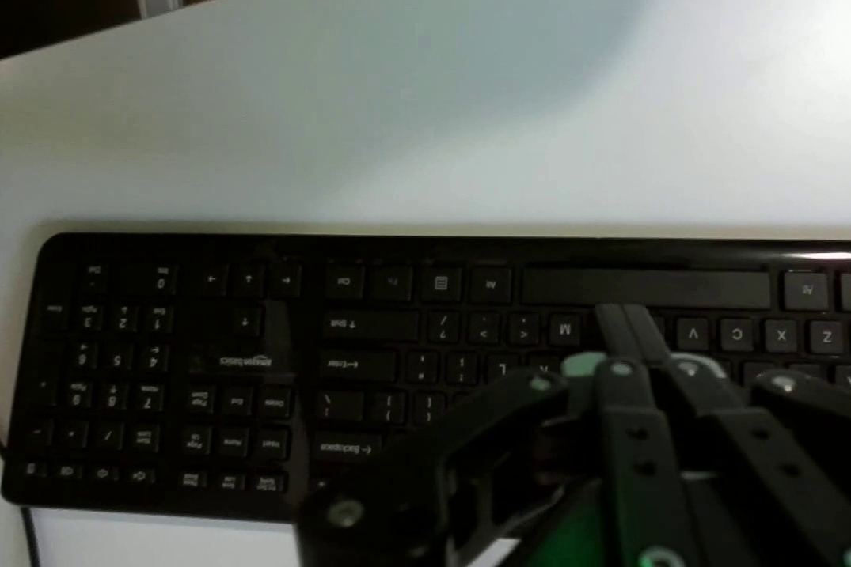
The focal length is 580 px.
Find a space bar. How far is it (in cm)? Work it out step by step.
Position in the image: (645, 288)
Edge pixels: (524, 286), (770, 290)
Apparent span = √((770 − 524)² + (290 − 286)²) = 246 px
Actual span ≈ 11.0 cm
Distance = focal length × actual span / apparent span = 580 × 11.0 / 246 = 25.9 cm
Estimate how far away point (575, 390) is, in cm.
13.0
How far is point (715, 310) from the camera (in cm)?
26.2
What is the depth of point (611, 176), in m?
0.288
